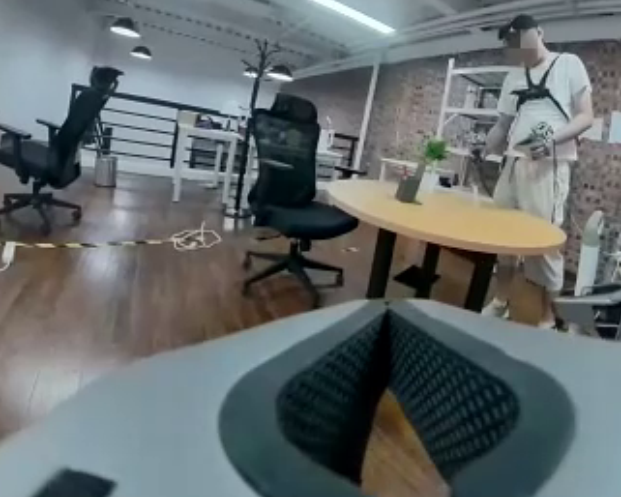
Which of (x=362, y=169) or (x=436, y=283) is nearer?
(x=436, y=283)

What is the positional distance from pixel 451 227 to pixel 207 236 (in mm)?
2262

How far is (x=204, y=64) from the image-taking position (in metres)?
5.87

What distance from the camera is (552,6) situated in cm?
157.9

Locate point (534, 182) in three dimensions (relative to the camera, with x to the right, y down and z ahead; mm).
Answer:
(1155, -278, 1207)

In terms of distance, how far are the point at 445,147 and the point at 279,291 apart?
4.616ft

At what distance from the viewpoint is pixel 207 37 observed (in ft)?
18.37

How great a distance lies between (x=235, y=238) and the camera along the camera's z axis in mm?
2779

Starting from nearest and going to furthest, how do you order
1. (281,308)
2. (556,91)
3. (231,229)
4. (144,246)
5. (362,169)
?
(556,91)
(281,308)
(144,246)
(231,229)
(362,169)

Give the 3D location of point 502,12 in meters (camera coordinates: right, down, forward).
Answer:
(2.088, -2.598, 2.066)

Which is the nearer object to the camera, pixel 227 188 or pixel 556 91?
pixel 556 91

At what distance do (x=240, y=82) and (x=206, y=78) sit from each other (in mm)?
810

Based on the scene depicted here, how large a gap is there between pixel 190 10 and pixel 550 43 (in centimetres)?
690.7

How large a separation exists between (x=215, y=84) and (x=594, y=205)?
7.39 meters

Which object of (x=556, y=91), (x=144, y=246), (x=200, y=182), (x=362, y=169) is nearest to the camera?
(x=556, y=91)

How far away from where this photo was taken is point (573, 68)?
0.93 meters

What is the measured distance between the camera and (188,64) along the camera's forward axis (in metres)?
5.79

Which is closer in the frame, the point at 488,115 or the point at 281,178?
the point at 281,178

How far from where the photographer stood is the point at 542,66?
41.04 inches

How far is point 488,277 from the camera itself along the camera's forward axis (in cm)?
114.4

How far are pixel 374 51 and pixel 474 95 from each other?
317.4 centimetres

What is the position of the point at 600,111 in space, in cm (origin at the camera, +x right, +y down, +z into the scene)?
(283.6, -116.9, 173.5)

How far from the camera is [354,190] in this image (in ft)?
4.28
